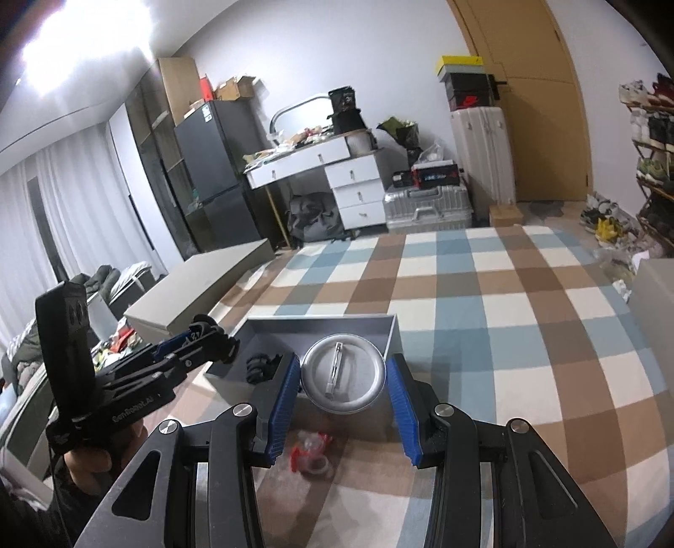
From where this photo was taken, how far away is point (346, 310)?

The depth is 37.2 centimetres.

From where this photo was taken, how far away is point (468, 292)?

The depth is 32.6 centimetres.

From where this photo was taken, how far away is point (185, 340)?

The depth is 20.3 centimetres.

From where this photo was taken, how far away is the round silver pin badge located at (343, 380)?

The depth is 11.9 centimetres.

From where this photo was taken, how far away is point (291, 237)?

The depth is 207.6 centimetres.

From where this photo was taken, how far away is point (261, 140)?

The depth is 196.3 centimetres.

